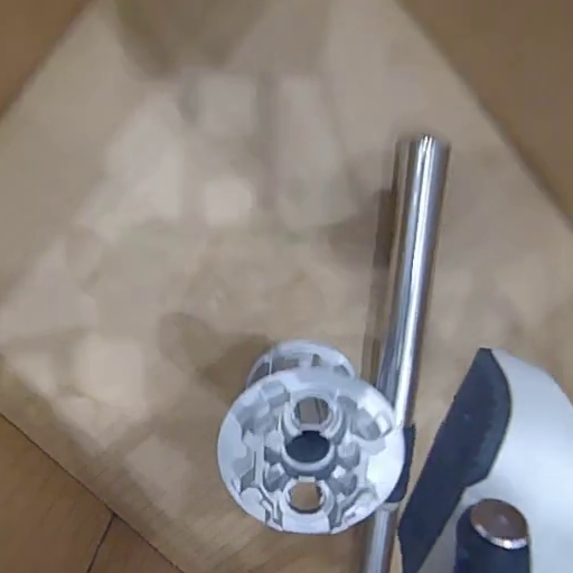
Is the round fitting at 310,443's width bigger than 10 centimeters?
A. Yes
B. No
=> B
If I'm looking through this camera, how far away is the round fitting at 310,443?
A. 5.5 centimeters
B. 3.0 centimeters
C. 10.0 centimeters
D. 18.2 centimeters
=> D
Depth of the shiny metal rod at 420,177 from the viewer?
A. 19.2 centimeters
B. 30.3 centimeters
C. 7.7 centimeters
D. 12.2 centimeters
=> A
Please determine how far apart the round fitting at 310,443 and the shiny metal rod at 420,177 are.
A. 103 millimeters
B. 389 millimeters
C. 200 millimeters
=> A
